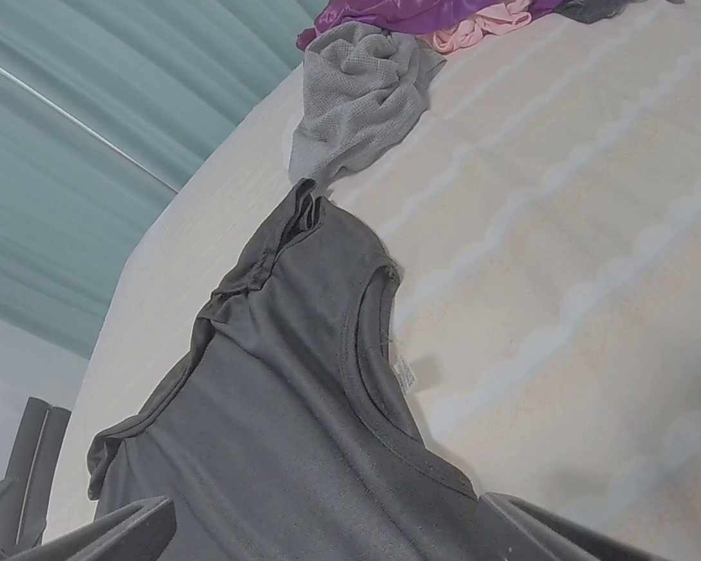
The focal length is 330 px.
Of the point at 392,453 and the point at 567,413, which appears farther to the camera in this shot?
the point at 392,453

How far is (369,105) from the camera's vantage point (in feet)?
1.03

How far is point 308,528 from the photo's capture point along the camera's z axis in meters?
0.16

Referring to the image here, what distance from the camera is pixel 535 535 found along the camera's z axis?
0.190ft

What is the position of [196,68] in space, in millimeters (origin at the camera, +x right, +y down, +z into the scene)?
(-630, -932, 1242)

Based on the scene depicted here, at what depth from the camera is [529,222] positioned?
196 mm

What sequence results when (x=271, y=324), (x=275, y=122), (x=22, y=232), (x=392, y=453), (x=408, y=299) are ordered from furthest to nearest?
(x=22, y=232) → (x=275, y=122) → (x=271, y=324) → (x=408, y=299) → (x=392, y=453)

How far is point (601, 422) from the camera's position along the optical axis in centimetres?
11.8

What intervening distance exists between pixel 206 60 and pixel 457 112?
1398 mm

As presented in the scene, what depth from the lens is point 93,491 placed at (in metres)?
0.33

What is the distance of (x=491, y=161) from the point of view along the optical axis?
244mm

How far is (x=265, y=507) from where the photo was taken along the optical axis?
0.19 meters

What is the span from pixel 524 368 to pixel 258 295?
0.26 metres

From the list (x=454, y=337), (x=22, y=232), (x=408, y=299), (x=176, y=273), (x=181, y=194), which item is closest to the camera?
(x=454, y=337)

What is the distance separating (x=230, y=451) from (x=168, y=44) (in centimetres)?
159.3

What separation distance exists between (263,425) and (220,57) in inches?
60.85

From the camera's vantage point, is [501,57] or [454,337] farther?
[501,57]

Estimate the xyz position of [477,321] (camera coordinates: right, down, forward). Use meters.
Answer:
(0.073, 0.021, 0.184)

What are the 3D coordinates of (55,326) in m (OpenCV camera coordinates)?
(-2.096, 0.250, 1.824)

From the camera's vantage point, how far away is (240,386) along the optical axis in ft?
0.91

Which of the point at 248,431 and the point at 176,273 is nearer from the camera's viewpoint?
the point at 248,431

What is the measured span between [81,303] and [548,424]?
8.190 feet

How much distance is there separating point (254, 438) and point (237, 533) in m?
0.07
